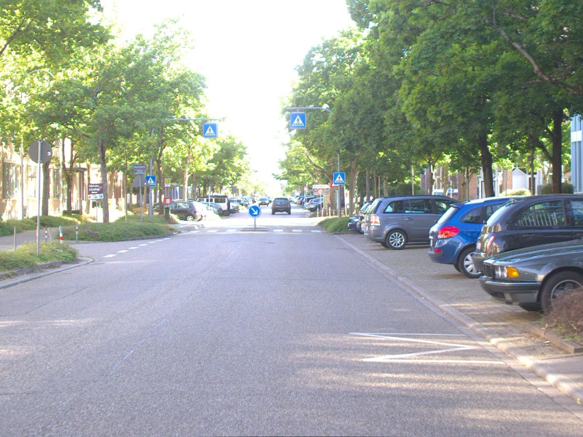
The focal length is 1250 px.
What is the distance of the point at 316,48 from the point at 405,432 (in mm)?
71788

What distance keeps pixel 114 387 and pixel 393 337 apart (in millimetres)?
4781

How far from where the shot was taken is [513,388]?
10374mm

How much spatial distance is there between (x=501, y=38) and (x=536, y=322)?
52.8 ft

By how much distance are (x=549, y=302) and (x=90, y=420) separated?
7608 mm

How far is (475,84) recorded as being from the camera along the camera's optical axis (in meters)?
33.1

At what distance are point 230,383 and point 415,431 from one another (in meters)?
2.46

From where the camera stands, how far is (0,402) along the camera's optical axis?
9415 mm

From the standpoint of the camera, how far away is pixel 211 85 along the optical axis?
243 feet

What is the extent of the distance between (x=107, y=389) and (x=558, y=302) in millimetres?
6616

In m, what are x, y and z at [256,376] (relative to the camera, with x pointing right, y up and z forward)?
(-0.30, -1.36, 10.76)

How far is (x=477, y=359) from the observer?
40.2 ft

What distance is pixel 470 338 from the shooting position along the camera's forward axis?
14.1 m

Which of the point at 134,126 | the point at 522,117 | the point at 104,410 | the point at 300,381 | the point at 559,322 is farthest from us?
the point at 134,126

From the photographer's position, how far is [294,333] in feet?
46.9

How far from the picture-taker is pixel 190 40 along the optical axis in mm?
73951

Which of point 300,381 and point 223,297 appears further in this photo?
point 223,297

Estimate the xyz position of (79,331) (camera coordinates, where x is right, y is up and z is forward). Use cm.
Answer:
(-247, -131, 1459)

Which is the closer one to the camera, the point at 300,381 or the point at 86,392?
the point at 86,392

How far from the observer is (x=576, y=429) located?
28.1 feet

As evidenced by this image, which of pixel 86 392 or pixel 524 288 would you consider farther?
pixel 524 288

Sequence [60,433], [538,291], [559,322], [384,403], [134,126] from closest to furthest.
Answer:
[60,433] < [384,403] < [559,322] < [538,291] < [134,126]

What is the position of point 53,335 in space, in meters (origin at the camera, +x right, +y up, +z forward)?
(-2.71, -1.33, 14.21)
